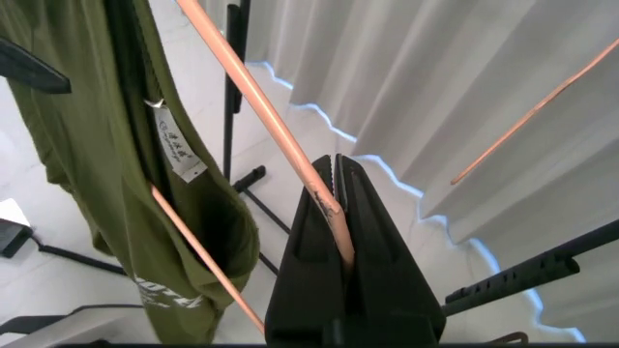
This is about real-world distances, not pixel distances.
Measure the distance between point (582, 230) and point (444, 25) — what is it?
2.567ft

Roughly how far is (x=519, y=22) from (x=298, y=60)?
918 millimetres

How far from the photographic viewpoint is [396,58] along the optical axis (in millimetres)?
1149

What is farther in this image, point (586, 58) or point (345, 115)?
point (345, 115)

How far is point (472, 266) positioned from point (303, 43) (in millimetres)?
1179

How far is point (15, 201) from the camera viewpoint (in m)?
1.043

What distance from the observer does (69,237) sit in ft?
3.326

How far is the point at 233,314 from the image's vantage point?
0.988 metres

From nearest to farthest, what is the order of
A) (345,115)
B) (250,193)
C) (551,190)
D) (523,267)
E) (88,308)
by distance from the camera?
(523,267), (88,308), (551,190), (250,193), (345,115)

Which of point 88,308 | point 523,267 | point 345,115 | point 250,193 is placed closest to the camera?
point 523,267

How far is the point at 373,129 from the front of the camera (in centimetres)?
134.4

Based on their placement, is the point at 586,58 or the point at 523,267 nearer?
the point at 523,267

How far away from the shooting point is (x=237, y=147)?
1368mm

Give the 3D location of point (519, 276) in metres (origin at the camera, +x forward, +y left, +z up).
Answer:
(0.511, -0.356, -0.171)

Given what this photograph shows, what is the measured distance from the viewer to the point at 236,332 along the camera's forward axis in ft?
3.149

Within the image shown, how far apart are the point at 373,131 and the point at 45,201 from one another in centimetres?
125.0

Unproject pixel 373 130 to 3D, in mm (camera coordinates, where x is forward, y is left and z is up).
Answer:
(1349, -294, 189)

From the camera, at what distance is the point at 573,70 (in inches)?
31.58

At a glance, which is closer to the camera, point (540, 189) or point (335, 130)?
point (540, 189)

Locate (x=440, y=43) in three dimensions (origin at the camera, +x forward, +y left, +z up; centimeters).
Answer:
(101.3, -44.1, 42.4)

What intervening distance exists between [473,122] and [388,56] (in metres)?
0.389

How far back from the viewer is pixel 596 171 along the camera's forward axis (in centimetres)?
87.5

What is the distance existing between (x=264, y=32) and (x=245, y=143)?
24.16 inches
